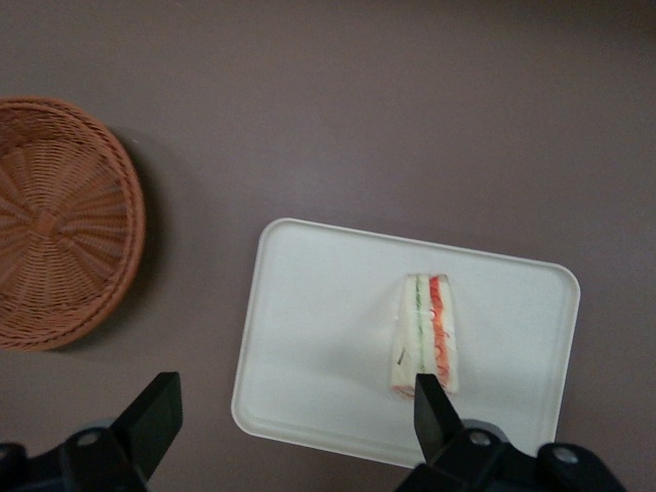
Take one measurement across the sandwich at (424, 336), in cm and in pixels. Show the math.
Physical size ≈ 7.2 cm
Endpoints: (393, 336), (455, 336)
Size in pixels = 455 - 393 = 62 px
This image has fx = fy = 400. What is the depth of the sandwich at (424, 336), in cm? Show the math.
Depth = focal length * physical size / size in pixels = 400 * 7.2 / 62 = 46.5 cm
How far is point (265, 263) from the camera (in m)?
0.486
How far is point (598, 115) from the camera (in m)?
0.467
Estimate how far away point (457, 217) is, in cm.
47.6
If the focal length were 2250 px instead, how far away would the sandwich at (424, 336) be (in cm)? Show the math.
Depth = focal length * physical size / size in pixels = 2250 * 7.2 / 62 = 261.3 cm
